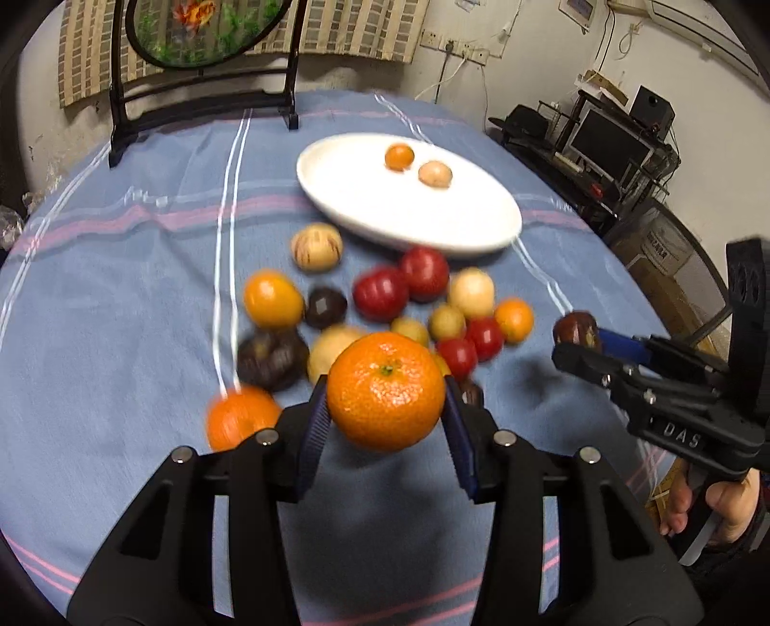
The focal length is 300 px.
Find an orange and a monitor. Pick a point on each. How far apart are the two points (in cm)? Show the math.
Orange: pixel (386, 383), depth ≈ 9.6 cm
Monitor: pixel (602, 142), depth ≈ 99.2 cm
Offset across the image ≈ 136.0 cm
Depth offset = 99.2 - 9.6 = 89.6 cm
Straight-line distance = √(offset across the image² + depth offset²) = √(136.0² + 89.6²) = 162.9 cm
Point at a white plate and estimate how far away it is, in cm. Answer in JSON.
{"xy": [469, 218], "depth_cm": 32.2}
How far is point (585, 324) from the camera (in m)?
0.15
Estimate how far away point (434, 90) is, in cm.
101.2
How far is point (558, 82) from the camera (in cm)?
102.6
